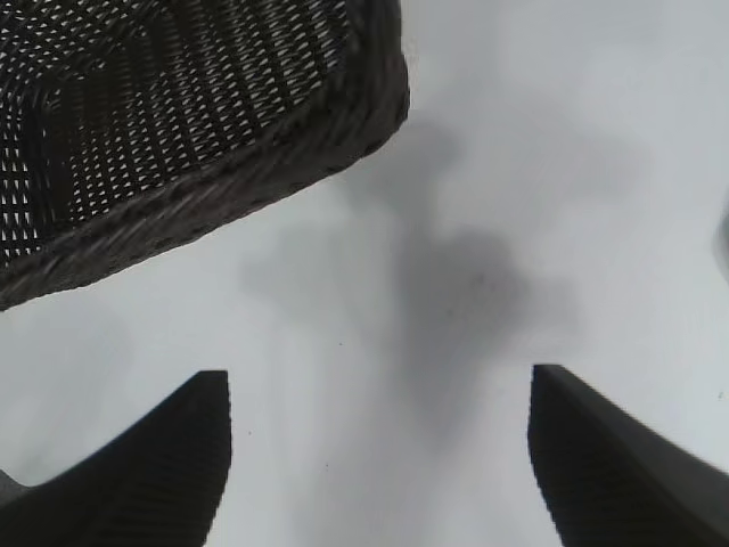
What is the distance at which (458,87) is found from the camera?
0.331 metres

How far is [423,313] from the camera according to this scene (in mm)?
320

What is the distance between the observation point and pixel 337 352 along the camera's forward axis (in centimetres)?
33.8

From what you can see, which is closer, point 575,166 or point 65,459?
point 575,166

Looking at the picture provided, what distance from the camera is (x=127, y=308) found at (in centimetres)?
41.1

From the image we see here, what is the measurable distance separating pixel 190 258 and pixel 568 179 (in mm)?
245

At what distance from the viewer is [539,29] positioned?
12.45 inches

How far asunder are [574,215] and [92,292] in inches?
13.17

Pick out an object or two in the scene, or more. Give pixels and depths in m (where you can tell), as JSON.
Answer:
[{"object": "dark woven basket", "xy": [172, 127]}, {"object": "white desk", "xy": [547, 171], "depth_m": 0.302}]

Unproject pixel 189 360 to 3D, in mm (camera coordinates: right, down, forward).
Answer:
(-116, 65, 381)

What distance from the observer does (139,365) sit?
1.309 feet

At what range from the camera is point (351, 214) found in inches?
13.75

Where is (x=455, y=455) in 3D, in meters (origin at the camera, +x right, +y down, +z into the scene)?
(0.044, 0.100, 0.301)

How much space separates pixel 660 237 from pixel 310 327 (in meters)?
0.193

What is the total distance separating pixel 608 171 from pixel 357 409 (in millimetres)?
182

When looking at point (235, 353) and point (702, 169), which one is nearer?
point (702, 169)

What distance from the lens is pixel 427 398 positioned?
1.022ft

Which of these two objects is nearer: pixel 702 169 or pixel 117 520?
pixel 117 520
